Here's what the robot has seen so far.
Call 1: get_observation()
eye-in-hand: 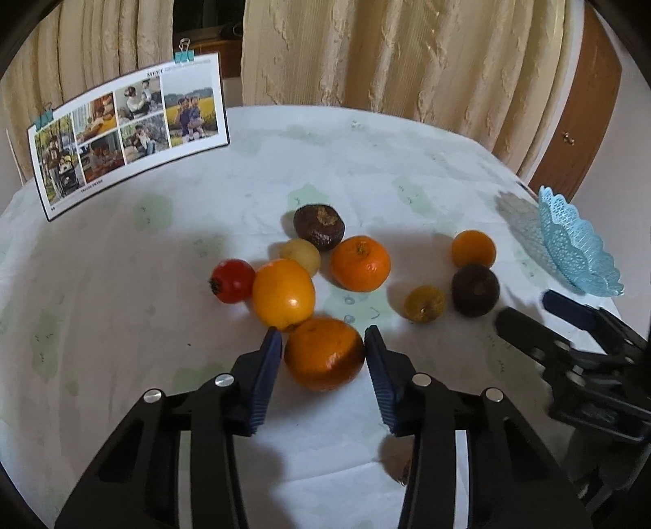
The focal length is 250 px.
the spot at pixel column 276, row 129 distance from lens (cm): 34.4
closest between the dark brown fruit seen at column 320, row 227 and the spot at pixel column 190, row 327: spot at pixel column 190, row 327
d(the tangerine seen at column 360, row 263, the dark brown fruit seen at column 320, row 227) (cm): 4.6
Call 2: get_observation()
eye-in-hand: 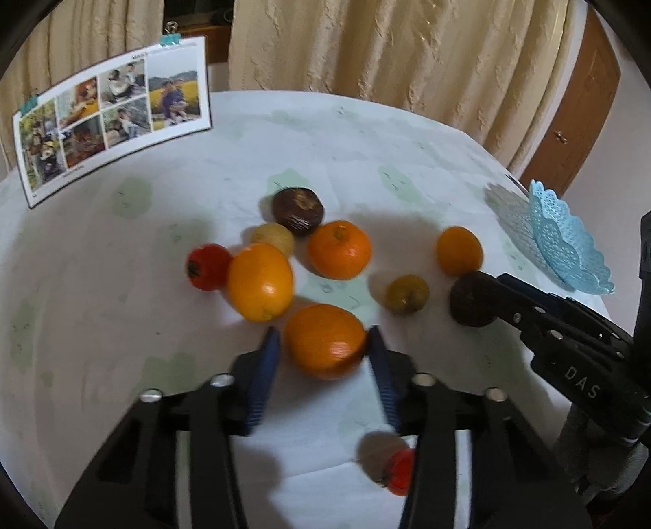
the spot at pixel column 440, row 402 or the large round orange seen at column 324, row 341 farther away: large round orange seen at column 324, row 341
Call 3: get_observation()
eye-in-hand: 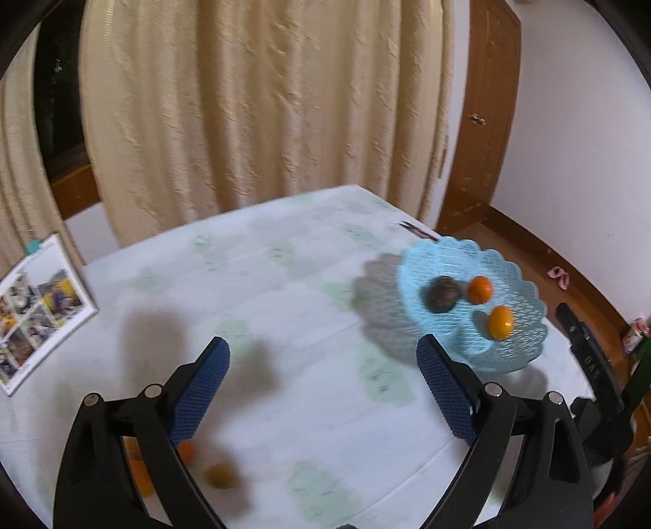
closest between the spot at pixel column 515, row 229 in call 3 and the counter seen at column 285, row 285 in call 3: counter seen at column 285, row 285 in call 3
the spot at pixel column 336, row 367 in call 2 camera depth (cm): 10.3
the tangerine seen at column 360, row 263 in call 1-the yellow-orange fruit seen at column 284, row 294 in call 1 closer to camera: yellow-orange fruit
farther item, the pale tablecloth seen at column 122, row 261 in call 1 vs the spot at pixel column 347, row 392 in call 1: pale tablecloth seen at column 122, row 261 in call 1
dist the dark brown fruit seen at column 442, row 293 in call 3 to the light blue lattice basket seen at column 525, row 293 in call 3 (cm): 13.8
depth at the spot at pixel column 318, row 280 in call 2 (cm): 16.1
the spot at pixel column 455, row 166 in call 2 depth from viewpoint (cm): 33.4
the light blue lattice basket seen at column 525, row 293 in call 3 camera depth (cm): 26.5
